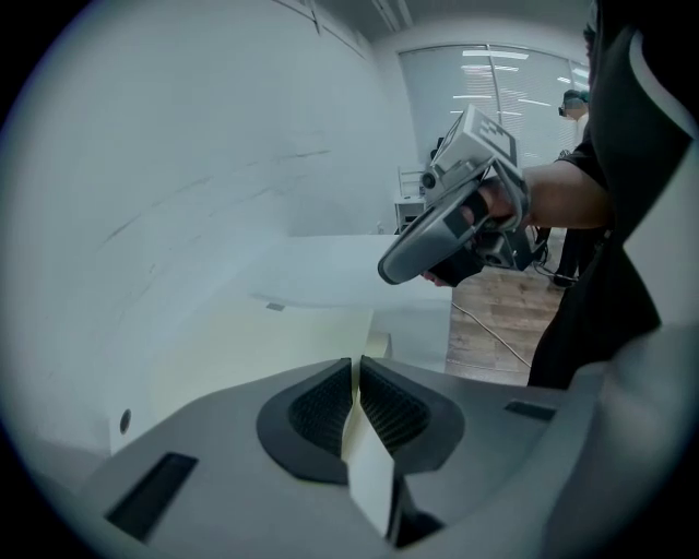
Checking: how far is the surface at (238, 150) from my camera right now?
I'd estimate 40.9cm.
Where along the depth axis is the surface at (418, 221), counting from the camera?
16.2cm from the camera.
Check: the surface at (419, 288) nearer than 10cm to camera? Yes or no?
No.
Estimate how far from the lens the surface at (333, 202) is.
90.6cm.
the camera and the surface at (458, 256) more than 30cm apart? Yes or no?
No.
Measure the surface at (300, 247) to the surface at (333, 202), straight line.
Roughly 51.3cm.
